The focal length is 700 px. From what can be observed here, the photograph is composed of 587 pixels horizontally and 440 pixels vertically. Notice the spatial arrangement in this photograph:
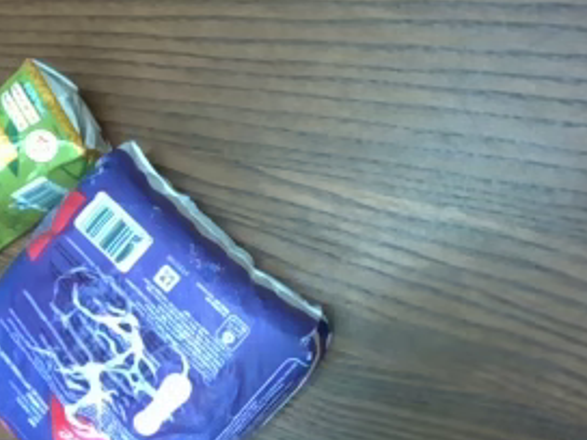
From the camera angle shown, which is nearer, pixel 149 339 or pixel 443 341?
pixel 149 339

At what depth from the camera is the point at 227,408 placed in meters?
0.27

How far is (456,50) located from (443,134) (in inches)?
1.46

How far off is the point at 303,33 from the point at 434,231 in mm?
109

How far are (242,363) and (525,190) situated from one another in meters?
0.14

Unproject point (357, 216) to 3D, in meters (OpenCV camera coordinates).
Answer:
(0.027, -0.001, 0.324)

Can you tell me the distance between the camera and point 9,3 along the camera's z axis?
360mm

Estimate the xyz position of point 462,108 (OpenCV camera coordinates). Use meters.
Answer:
(0.072, -0.048, 0.319)

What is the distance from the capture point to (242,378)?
0.27m

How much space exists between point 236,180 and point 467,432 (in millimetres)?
151

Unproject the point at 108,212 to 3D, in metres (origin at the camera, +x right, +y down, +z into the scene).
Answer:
(-0.076, -0.003, 0.282)

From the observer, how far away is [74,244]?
283 mm

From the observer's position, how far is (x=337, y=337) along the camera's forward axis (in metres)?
0.32

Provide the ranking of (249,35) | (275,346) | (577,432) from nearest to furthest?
(275,346), (577,432), (249,35)

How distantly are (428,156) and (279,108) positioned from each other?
7.0cm

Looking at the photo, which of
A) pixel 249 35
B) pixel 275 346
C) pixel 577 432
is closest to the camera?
pixel 275 346

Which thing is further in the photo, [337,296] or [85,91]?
[85,91]

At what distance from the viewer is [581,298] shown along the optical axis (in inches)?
12.11

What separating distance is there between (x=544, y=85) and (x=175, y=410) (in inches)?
8.04

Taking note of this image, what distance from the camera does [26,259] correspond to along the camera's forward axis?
0.940ft

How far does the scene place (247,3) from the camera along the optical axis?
1.107 feet

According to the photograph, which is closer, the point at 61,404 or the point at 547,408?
the point at 61,404

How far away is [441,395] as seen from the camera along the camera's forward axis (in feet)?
1.03
